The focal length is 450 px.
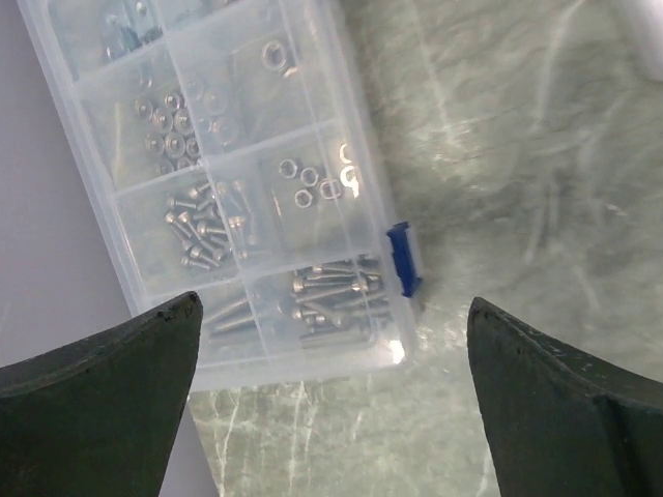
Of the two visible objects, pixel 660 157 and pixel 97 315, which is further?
pixel 97 315

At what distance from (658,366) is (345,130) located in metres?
0.170

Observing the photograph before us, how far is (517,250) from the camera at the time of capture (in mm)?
192

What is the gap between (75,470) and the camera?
0.083 meters

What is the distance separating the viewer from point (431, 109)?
0.192 metres

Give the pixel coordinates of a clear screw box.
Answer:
[225, 187]

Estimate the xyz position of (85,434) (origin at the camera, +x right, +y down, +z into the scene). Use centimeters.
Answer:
(-4.7, 3.5, 8.7)

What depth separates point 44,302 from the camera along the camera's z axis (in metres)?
0.249

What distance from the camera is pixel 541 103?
0.578 ft

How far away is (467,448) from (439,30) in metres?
0.198

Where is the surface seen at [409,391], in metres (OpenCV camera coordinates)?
(0.040, 0.073, 0.227)

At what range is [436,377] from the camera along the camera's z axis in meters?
0.219

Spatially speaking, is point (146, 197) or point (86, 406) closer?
point (86, 406)

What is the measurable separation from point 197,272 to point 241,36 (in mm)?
128

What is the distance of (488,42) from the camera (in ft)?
0.585

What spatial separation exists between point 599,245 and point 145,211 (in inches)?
9.24

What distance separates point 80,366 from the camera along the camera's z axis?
8.8 centimetres

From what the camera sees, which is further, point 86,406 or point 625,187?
point 625,187
